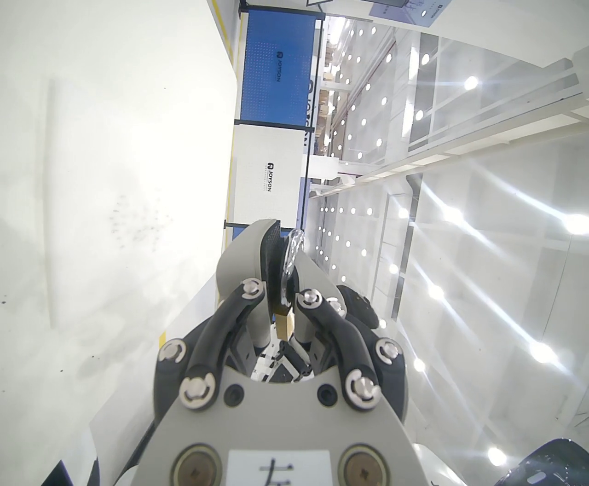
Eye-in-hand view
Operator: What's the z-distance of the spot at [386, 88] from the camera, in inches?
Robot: 263.7
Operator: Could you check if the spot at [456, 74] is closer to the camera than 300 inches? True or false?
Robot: True.
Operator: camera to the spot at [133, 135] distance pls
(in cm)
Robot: 24.3
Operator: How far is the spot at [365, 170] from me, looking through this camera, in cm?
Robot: 827.4
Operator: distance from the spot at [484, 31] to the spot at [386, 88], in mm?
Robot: 4590
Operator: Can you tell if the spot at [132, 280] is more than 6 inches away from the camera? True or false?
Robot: True.
